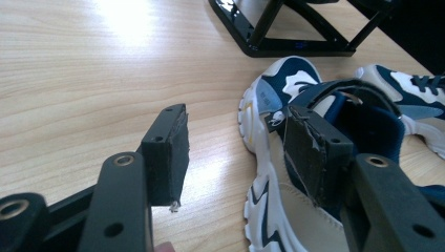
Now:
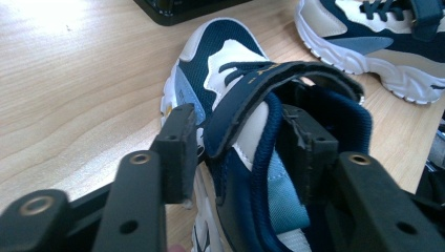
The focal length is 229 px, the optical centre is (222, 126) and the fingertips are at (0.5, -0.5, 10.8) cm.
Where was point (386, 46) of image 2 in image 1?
[436, 115]
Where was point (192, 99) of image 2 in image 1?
[273, 96]
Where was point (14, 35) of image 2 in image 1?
[156, 37]
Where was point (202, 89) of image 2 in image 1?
[281, 92]
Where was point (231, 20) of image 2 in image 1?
[304, 59]
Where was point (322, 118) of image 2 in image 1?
[364, 126]
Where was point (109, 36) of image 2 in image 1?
[212, 53]
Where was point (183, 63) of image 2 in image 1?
[266, 77]
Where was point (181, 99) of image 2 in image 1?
[262, 97]
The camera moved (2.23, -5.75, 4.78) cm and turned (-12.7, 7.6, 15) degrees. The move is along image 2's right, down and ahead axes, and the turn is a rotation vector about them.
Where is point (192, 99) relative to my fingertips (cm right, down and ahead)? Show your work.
Match in image 1: (273, 96)
Lens distortion: small
With the camera's turn undone = (273, 96) rotated by (12.7, -7.6, -15) degrees = (228, 34)
Parallax in y = 34 - 99 = -65 px
Pixels from centre = 34 - 126 = -92 px
Depth = (focal length * move down - pixels from centre * move ahead) / parallax = (229 * (-5.75) - (-92) * 4.78) / (-65) = (-1316.75 - (-439.76)) / (-65) = -876.99 / (-65) = 13.5 cm
Right of the camera = (x - centre x) * depth / focal length = (192 - 222) * 13.5 / 229 = -1.8 cm
Down from the camera = (y - centre y) * depth / focal length = (99 - 126) * 13.5 / 229 = -1.6 cm
From the fingertips = (right, down, depth) - fingertips = (-1.8, -1.6, 13.5) - (0.5, -0.5, 10.8) = (-2.3, -1.1, 2.7) cm
Between the fingers? no
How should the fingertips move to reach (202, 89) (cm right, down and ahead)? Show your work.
Match in image 1: (281, 92)
Lens distortion: small
With the camera's turn undone = (281, 92) rotated by (12.7, -7.6, -15) degrees = (235, 28)
Parallax in y = 28 - 89 = -61 px
Pixels from centre = 28 - 126 = -98 px
Depth = (focal length * move down - pixels from centre * move ahead) / parallax = (229 * (-5.75) - (-98) * 4.78) / (-61) = (-1316.75 - (-468.44)) / (-61) = -848.31 / (-61) = 13.9 cm
Right of the camera = (x - centre x) * depth / focal length = (202 - 222) * 13.9 / 229 = -1.2 cm
Down from the camera = (y - centre y) * depth / focal length = (89 - 126) * 13.9 / 229 = -2.2 cm
From the fingertips = (right, down, depth) - fingertips = (-1.2, -2.2, 13.9) - (0.5, -0.5, 10.8) = (-1.7, -1.7, 3.1) cm
Between the fingers? no
